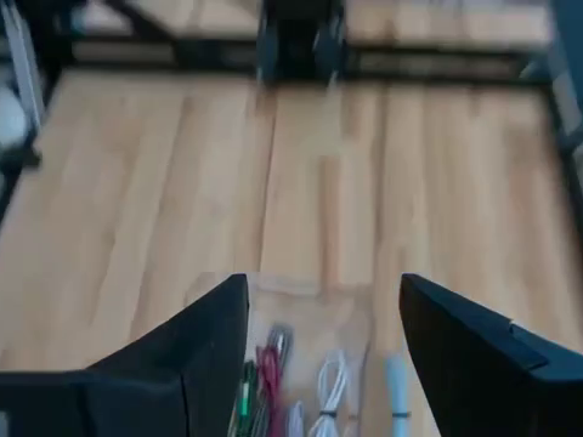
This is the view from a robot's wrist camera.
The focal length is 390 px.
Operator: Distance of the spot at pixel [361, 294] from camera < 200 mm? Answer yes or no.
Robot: no
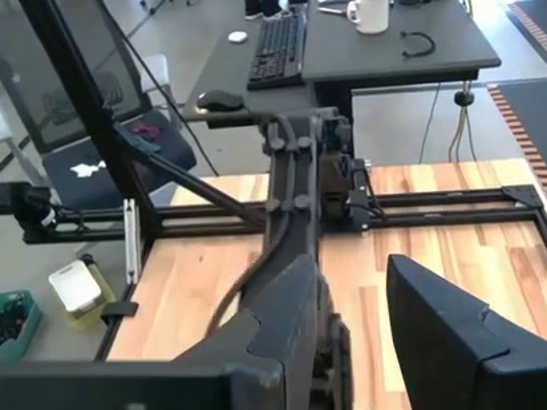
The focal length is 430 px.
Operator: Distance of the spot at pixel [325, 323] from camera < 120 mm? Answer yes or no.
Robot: no
